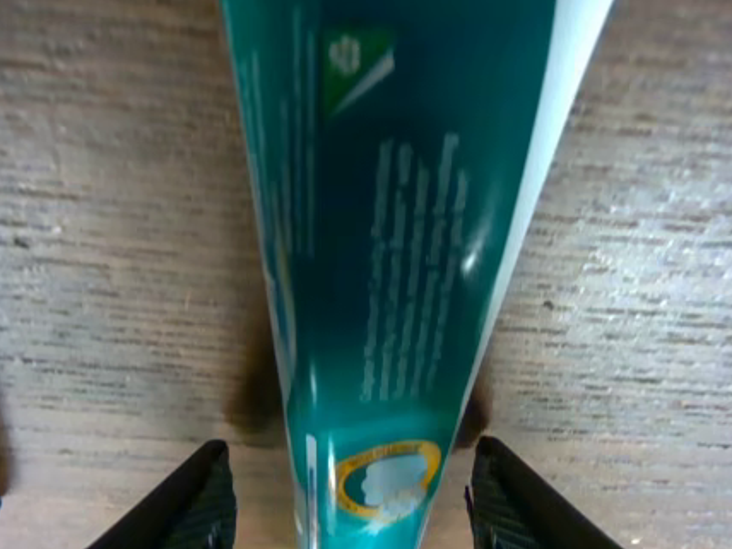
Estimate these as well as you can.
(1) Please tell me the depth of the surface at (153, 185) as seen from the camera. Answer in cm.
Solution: Roughly 6.3 cm.
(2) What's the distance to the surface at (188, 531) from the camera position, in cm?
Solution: Roughly 7.1 cm.
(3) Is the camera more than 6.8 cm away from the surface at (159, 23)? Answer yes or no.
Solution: No.
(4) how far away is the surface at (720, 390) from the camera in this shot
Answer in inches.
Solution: Roughly 3.5 in.
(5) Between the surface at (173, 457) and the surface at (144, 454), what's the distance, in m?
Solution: Roughly 0.005 m.
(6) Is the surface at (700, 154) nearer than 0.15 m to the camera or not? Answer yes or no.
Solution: Yes.
